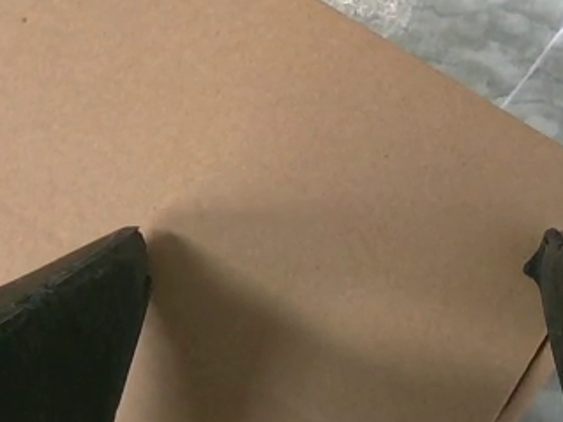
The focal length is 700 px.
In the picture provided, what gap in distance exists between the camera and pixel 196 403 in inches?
6.15

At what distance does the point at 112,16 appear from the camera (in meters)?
0.161

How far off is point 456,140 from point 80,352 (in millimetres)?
86

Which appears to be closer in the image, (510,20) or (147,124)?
(147,124)

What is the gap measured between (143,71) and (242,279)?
5.2cm

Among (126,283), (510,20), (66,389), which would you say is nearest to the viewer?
(66,389)

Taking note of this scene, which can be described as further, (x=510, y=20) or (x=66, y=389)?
(x=510, y=20)

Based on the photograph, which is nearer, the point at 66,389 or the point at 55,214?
the point at 66,389

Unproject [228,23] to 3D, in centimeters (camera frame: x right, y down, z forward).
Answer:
(-1.2, -4.2, 15.7)

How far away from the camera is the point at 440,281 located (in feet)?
0.490

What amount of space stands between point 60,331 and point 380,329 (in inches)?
2.63

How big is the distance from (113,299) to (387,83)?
0.072 meters

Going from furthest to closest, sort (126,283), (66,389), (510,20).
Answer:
(510,20) > (126,283) > (66,389)

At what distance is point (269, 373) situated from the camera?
0.506 ft

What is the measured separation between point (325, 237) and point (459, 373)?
4.1 cm

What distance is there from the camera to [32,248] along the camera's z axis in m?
0.162

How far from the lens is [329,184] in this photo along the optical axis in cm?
15.3

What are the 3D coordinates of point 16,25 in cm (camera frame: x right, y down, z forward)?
(-6.0, -4.3, 16.4)

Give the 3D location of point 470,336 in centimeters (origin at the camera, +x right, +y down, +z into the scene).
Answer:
(4.1, 2.7, 14.8)

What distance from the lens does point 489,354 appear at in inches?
5.82

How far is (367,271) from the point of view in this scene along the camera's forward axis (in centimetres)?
15.2

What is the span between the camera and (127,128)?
0.159 meters
